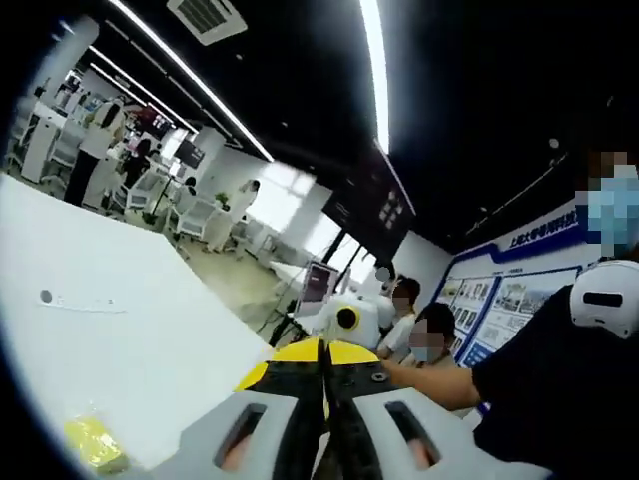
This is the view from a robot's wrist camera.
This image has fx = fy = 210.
1. Identify whichever of the point at <303, 250> and the point at <496, 274> lies farther from the camera. Reply in plain English.
Between the point at <303, 250> and the point at <496, 274>, the object deeper in the scene is the point at <303, 250>.
2. Kindly provide the distance between the point at <221, 321> and the point at <317, 72>. Use feet. Reply in plain English.
The distance from the point at <221, 321> to the point at <317, 72> is 8.6 feet.
3. How far is the point at <426, 287> away from the point at <496, 274>? Use feet. Reply in plain English.
Taking depth into account, the point at <426, 287> and the point at <496, 274> are 7.5 feet apart.
4. For the point at <184, 231> and the point at <426, 287>, whose distance to the camera is larger? Reply in plain English.
Out of the point at <184, 231> and the point at <426, 287>, the one further from the camera is the point at <426, 287>.
5. what's the real distance the point at <303, 250> to the point at <237, 276>
Use feet. Reply in plain English.
A string stretched from the point at <303, 250> to the point at <237, 276> would measure 6.1 feet.
6. depth of the point at <221, 321>
Use feet. Reply in plain English.
The camera is separated from the point at <221, 321> by 2.1 feet.
